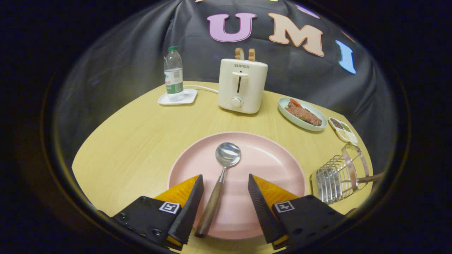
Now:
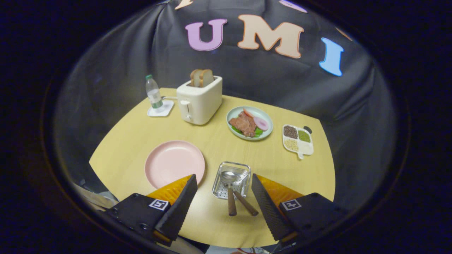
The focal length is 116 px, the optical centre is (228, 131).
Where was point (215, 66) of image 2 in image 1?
hidden
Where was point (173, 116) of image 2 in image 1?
[201, 104]
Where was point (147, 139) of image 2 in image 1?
[161, 134]
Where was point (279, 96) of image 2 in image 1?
[309, 92]
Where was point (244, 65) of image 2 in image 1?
[275, 58]
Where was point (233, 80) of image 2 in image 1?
hidden
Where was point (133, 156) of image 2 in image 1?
[134, 163]
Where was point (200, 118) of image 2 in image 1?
[254, 101]
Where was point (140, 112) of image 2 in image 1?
[147, 102]
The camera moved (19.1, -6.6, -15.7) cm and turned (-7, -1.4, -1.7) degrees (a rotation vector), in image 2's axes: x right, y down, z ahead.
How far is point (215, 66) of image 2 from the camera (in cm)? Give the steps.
Same point in image 1: hidden, so can't triangulate
Estimated depth ≈ 60.4 cm
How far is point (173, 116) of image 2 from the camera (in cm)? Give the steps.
Same point in image 1: (201, 104)
Lens distortion: too large to triangulate
Estimated depth ≈ 51.2 cm
